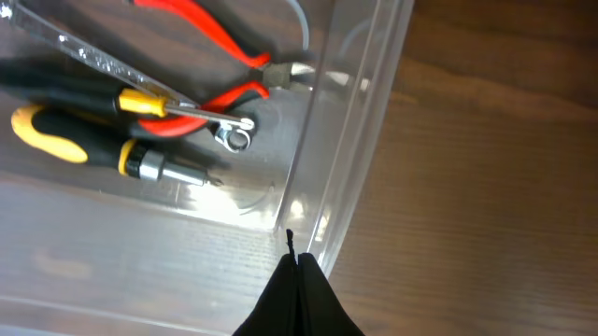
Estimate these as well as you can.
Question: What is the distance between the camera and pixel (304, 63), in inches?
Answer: 7.1 in

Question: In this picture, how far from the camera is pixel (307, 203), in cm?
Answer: 21.1 cm

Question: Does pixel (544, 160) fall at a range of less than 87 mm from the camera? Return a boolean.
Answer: false

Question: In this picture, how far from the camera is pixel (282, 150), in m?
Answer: 0.198 m

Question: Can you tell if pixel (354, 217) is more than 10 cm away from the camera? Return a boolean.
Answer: true

